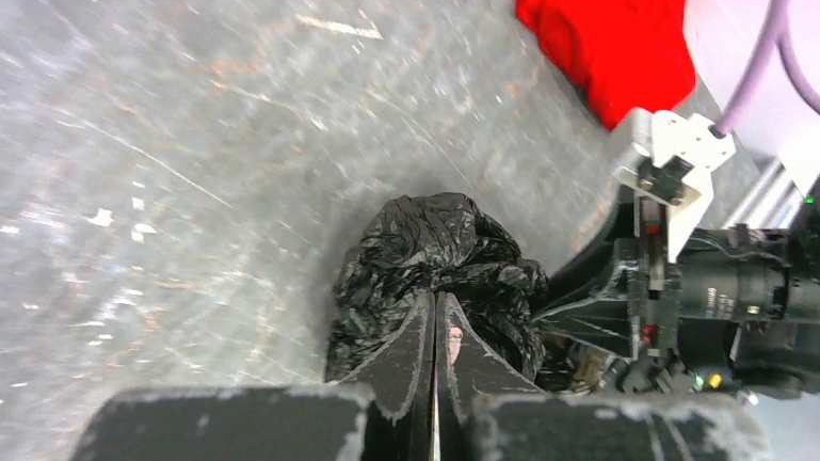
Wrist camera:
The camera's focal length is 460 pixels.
When the red cloth at x=609, y=31 is moved to the trash bag at x=433, y=248, is the motion up or down in the image?
=> down
Which side of the red cloth at x=609, y=31 are the gripper jaws on in the image, right or left?
=> left
Moving the gripper 600 mm ahead, are its fingertips left short of the red cloth at x=609, y=31?
=> no
If the trash bag at x=433, y=248 stays put, which way does the red cloth at x=609, y=31 go to reach it, right or left?
=> left
The red cloth at x=609, y=31 is where the trash bag at x=433, y=248 needs to go. Does it have to move closer to the camera or farther from the camera?
=> farther
